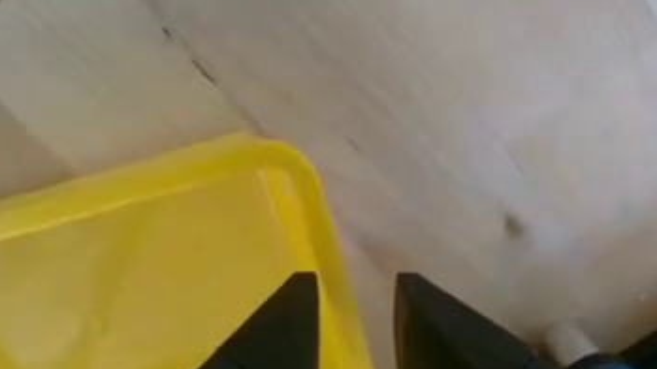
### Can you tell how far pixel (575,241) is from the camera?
About 0.160m from the camera.

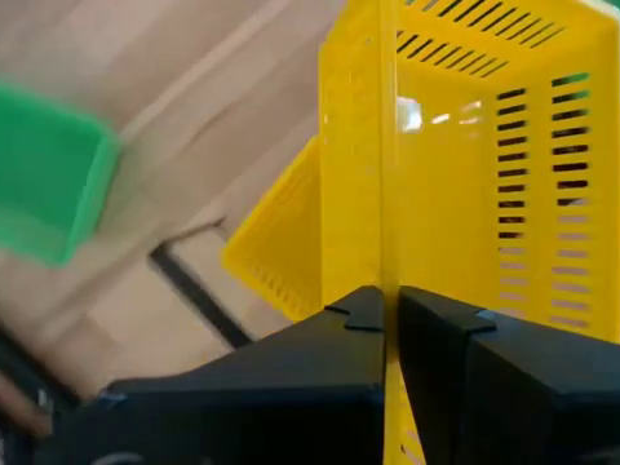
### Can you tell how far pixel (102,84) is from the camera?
About 0.359m from the camera.

